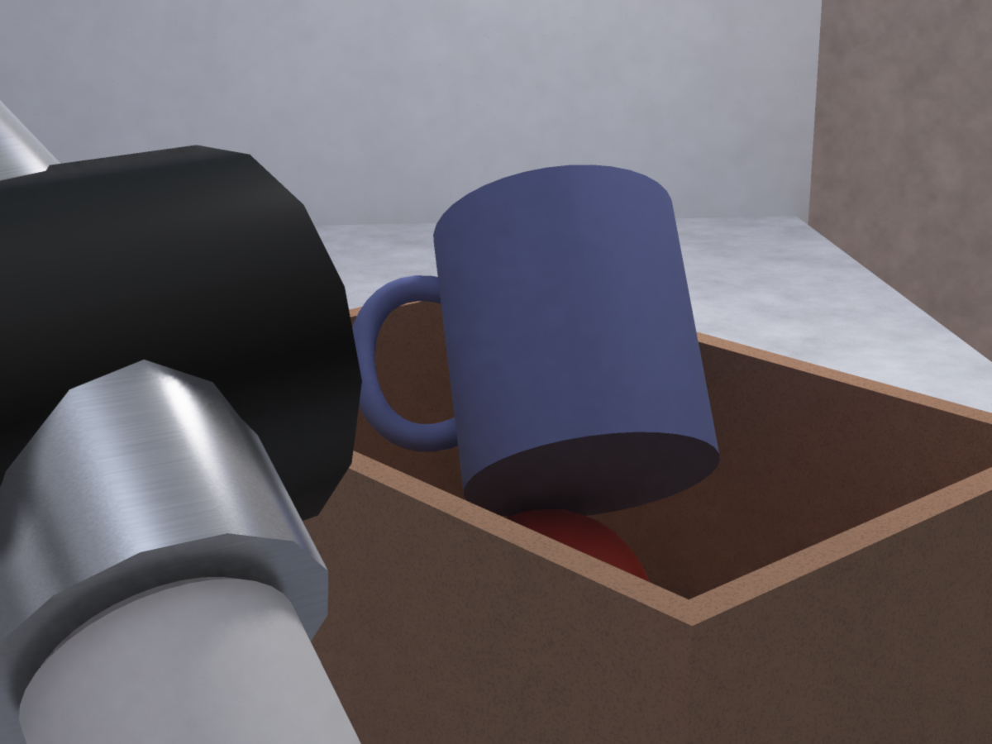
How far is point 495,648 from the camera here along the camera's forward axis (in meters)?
0.444

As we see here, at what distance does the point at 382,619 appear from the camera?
0.487 m

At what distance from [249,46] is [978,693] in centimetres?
101.4

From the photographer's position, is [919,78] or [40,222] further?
[919,78]

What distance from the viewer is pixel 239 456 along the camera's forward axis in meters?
0.280

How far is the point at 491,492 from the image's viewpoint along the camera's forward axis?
21.21 inches

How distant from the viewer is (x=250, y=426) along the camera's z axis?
0.987 ft

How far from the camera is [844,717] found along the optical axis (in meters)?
0.439

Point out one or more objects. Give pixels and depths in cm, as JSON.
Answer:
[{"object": "mug", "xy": [559, 345], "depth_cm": 50.9}]

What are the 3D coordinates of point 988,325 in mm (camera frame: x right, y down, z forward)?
(923, -88, 2860)

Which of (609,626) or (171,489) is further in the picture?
(609,626)

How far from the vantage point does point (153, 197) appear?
11.98 inches

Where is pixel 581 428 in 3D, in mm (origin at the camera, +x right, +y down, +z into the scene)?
(28, 18, 497)

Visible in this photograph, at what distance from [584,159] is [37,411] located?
45.88 inches

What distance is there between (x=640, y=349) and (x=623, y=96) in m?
0.914

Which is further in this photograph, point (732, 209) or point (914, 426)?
point (732, 209)

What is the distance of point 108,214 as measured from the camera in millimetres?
295

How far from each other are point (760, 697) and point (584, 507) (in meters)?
0.171
